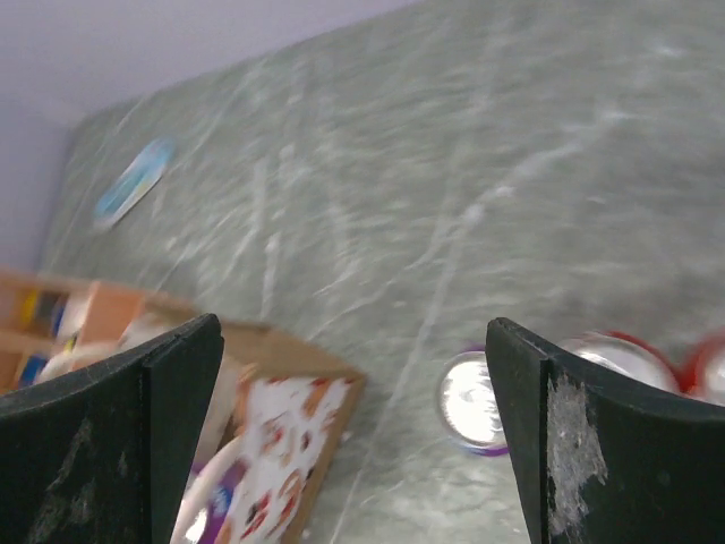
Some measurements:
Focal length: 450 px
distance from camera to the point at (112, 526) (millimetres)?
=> 87 millimetres
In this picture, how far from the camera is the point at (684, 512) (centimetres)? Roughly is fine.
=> 6 centimetres
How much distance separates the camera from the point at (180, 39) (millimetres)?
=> 605 millimetres
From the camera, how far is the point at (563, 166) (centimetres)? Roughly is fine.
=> 39 centimetres
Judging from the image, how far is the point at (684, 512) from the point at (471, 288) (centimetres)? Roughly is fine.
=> 34 centimetres
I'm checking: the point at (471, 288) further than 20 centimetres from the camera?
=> yes
